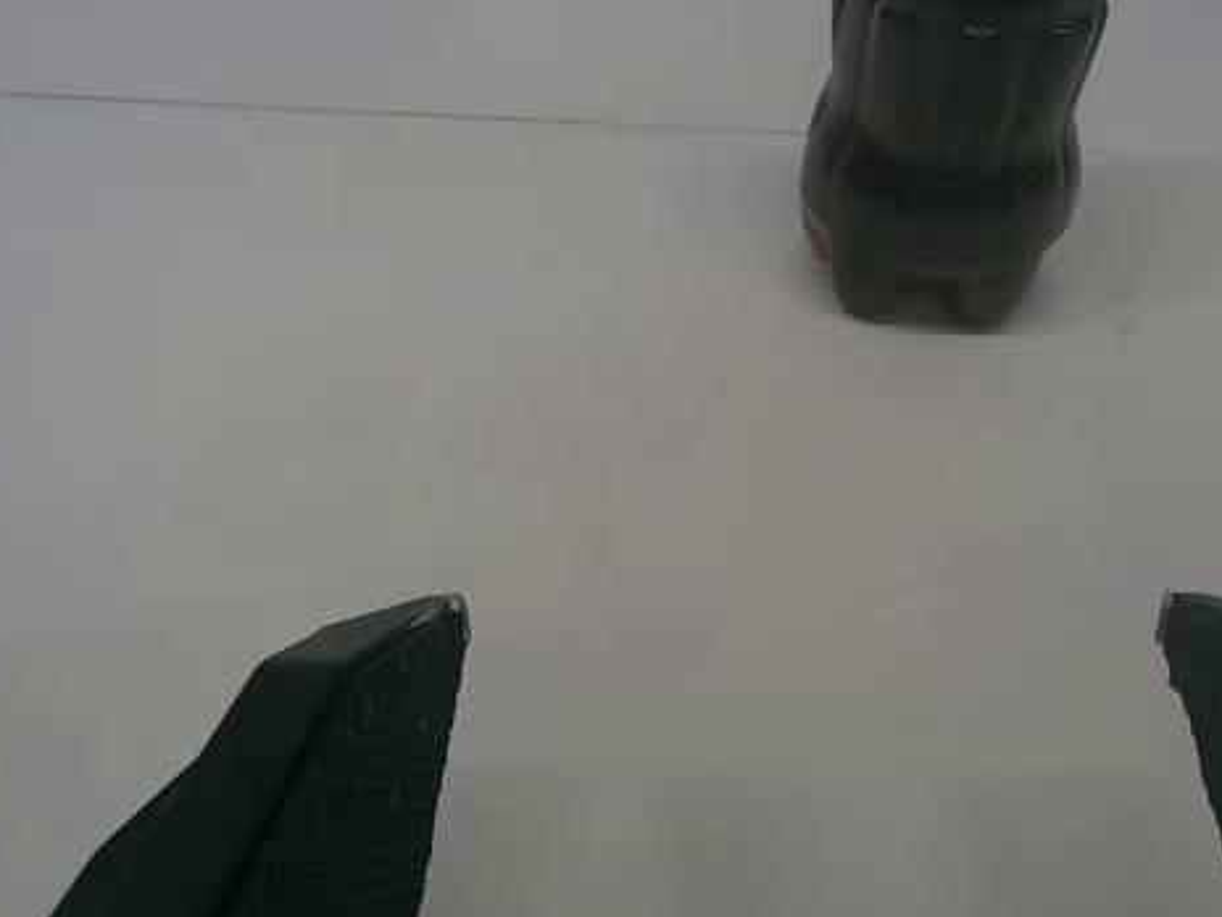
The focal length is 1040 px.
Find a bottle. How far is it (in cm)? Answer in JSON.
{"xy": [952, 143], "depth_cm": 19.0}
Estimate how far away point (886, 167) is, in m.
0.198
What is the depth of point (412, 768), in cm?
8.6
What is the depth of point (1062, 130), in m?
0.197
